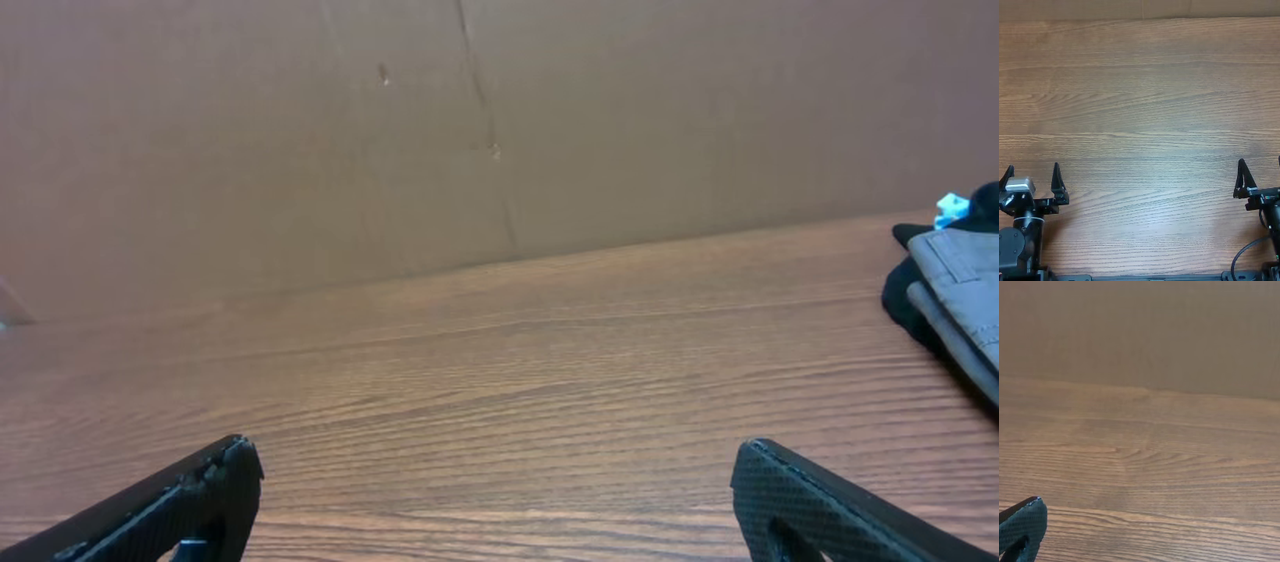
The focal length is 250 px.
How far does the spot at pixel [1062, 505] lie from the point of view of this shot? That's 31.2 cm.
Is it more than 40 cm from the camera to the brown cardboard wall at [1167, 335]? Yep.
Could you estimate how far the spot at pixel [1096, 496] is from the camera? Close to 32.5 cm.
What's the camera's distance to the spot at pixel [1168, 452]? About 40.3 cm from the camera.
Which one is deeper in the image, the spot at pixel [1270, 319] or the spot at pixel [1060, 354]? The spot at pixel [1060, 354] is further away.
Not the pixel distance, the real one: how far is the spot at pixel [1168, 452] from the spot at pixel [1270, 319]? Estimated: 36.4 cm.
